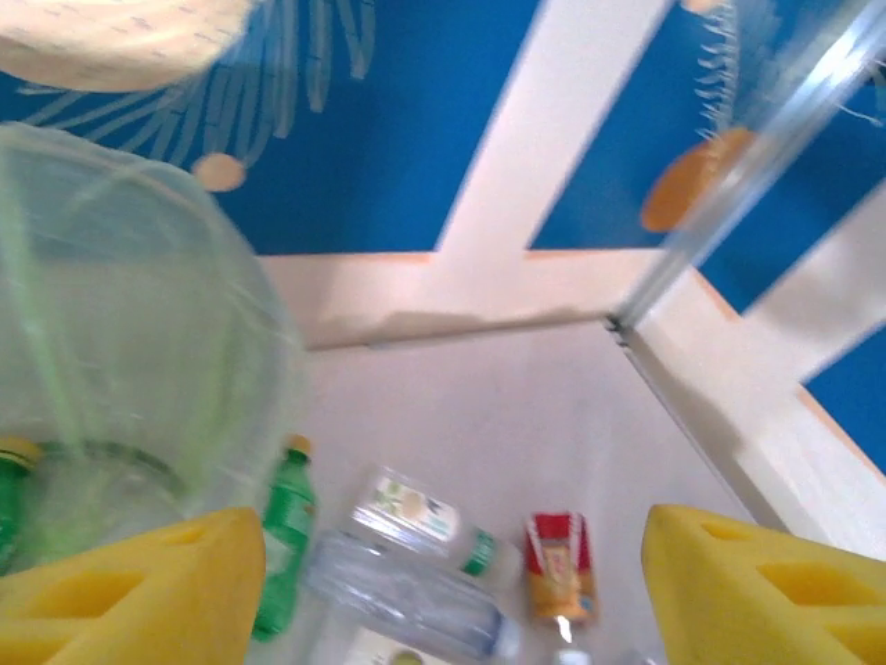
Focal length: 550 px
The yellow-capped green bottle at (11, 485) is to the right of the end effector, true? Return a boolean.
False
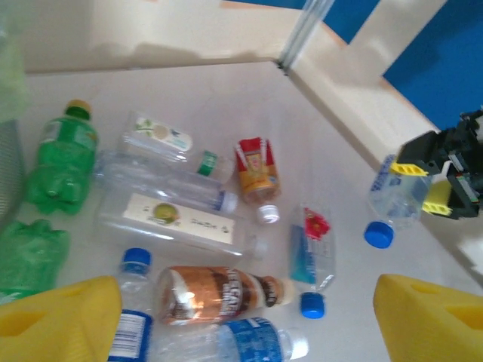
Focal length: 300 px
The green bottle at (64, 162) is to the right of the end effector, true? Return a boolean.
False
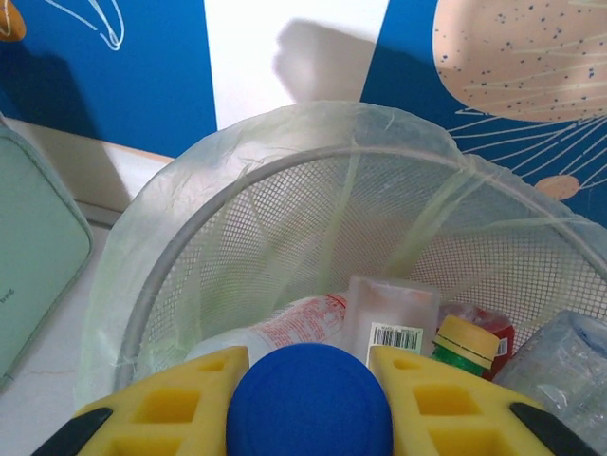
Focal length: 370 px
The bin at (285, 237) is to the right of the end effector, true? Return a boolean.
False
